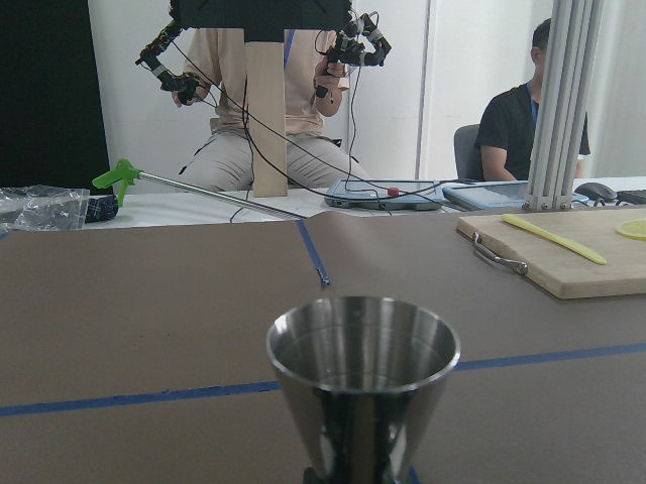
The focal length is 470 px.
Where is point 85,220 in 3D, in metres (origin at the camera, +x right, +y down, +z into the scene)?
(-0.526, -0.054, 1.035)

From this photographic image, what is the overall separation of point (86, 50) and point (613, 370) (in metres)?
2.447

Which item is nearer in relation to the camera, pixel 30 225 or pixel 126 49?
pixel 30 225

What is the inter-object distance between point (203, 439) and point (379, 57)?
1233 millimetres

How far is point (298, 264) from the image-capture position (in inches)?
20.81

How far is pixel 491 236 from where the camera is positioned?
0.573 metres

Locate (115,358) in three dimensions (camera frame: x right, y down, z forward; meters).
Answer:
(-0.155, 0.085, 0.350)

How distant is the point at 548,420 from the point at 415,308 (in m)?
0.135

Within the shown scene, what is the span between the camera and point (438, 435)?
273mm

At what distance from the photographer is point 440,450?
0.860 feet

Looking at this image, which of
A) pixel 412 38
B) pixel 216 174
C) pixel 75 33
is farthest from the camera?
pixel 412 38

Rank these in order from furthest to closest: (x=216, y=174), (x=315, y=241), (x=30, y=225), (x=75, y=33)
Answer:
(x=75, y=33) → (x=216, y=174) → (x=30, y=225) → (x=315, y=241)

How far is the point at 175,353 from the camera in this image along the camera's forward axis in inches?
14.01

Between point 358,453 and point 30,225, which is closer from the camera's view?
point 358,453

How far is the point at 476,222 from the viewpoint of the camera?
0.629m

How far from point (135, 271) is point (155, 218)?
2.004ft

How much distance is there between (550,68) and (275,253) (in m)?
0.481

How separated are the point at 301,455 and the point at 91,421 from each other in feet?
0.432

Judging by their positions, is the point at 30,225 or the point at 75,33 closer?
the point at 30,225

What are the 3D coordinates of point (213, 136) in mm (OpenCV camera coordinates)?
(-384, -378, 1639)

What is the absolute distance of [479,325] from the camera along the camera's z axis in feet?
1.302

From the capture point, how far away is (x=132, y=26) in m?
2.220

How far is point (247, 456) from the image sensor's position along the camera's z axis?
258 millimetres
